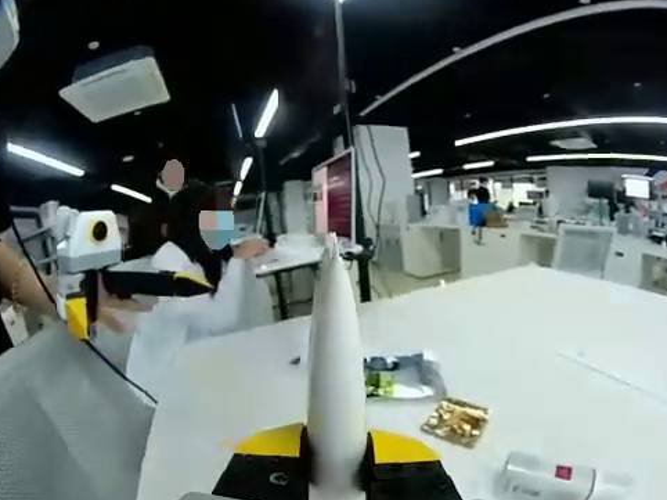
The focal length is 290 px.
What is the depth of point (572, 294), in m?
0.601
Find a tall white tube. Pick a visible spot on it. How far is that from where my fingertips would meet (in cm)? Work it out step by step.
Where the fingertips would meet: at (364, 415), depth: about 12.8 cm
Tall white tube: at (336, 405), depth: about 8.7 cm
Forward = object depth - fingertip depth = 8.7 - 12.8 = -4.1 cm
Right of the fingertips: about -1.2 cm
Down from the fingertips: about -2.1 cm
Straight-line distance = sqrt(forward^2 + right^2 + down^2) = sqrt((-4.1)^2 + (-1.2)^2 + (-2.1)^2) = 4.8 cm
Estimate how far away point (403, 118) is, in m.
4.379
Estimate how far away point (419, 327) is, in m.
0.543
